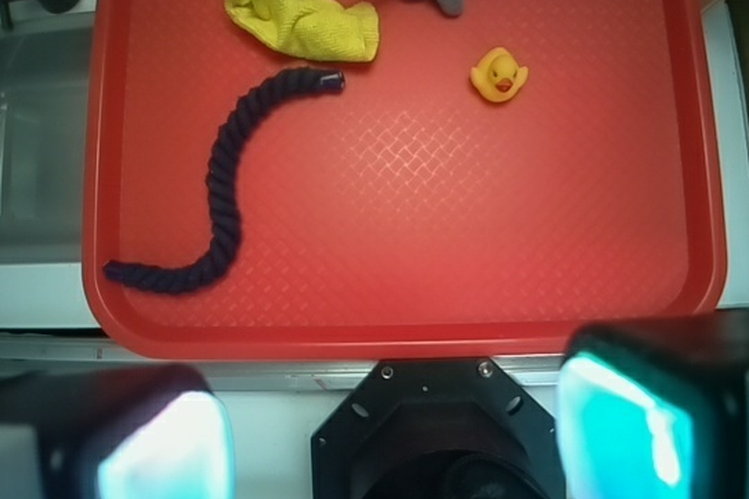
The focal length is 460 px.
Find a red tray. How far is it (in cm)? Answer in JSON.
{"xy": [531, 224], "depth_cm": 30.7}
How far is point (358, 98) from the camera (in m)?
0.313
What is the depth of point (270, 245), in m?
0.304
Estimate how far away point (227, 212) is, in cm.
30.0
